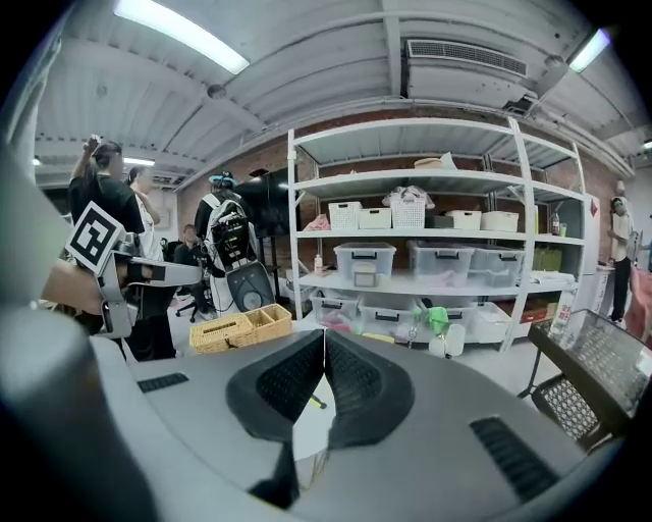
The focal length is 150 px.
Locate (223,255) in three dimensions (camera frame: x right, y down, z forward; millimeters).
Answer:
(-687, -28, 912)

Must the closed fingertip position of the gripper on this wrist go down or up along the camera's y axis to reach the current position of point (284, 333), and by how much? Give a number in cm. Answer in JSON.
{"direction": "down", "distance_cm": 19.3}

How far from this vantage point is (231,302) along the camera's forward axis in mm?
985

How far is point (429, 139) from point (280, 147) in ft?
6.446

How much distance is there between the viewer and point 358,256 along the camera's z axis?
1031 millimetres

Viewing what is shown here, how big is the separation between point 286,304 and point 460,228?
2.093 meters

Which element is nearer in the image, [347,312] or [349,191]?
[347,312]

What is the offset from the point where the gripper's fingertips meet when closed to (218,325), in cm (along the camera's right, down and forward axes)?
(-32.4, 14.9, 28.6)

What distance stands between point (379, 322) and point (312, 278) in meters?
0.694

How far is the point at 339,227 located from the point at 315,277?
1.682 ft

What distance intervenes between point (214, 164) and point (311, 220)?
2.572 metres

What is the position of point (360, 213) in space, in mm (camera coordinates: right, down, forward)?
(244, -341, 1102)

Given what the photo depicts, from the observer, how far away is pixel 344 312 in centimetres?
125.7

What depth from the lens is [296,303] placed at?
4.737 ft

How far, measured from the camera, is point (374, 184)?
1.179m

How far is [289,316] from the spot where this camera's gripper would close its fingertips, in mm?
420

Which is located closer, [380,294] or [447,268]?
[447,268]

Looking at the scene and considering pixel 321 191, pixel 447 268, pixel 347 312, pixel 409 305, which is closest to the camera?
pixel 447 268

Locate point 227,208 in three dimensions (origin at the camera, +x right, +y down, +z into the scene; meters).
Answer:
(-0.669, -0.344, 0.906)

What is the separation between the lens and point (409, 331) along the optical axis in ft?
3.345

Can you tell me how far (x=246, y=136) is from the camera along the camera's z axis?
2.039 m

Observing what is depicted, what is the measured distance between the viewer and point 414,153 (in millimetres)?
1341

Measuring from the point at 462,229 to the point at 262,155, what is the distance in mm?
2752

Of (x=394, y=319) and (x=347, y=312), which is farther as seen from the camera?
(x=347, y=312)

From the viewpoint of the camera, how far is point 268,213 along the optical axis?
64.57 inches

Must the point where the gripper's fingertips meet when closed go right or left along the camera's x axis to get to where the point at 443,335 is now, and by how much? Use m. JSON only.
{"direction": "right", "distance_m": 0.759}

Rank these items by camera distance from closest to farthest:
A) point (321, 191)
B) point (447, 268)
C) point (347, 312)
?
point (447, 268) < point (347, 312) < point (321, 191)
